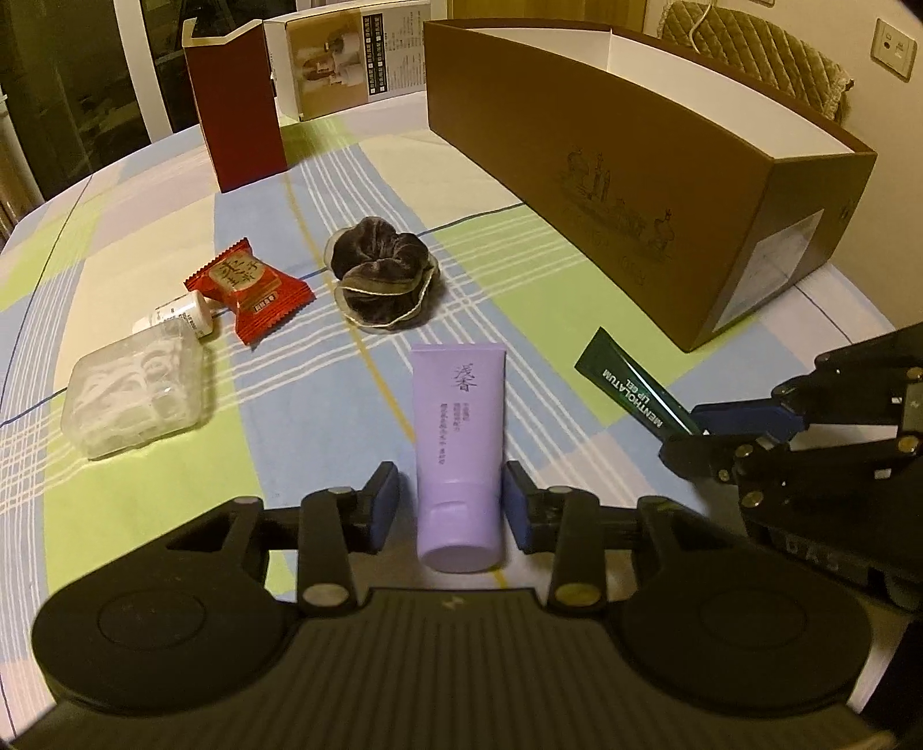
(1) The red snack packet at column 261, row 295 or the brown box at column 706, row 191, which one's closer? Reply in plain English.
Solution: Pretty sure it's the brown box.
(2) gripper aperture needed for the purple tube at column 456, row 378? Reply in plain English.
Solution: 3.1 centimetres wide.
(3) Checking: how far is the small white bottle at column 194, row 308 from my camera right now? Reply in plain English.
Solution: 20.8 centimetres.
